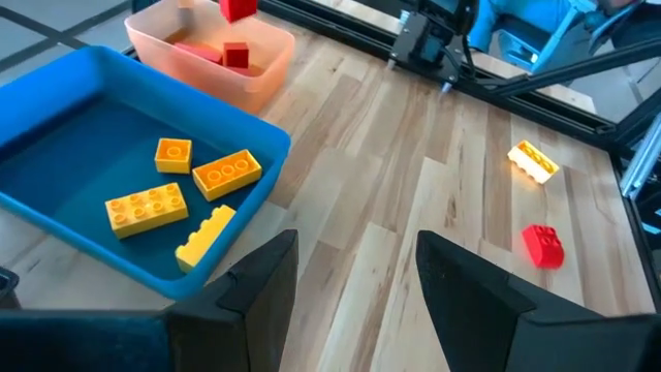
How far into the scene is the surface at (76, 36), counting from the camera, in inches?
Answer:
67.5 inches
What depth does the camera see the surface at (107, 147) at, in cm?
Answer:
36.4 centimeters
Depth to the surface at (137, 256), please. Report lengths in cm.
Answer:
30.2 centimeters
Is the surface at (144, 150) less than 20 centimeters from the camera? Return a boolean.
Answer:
false
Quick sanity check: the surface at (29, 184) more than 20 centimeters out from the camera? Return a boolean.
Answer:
true
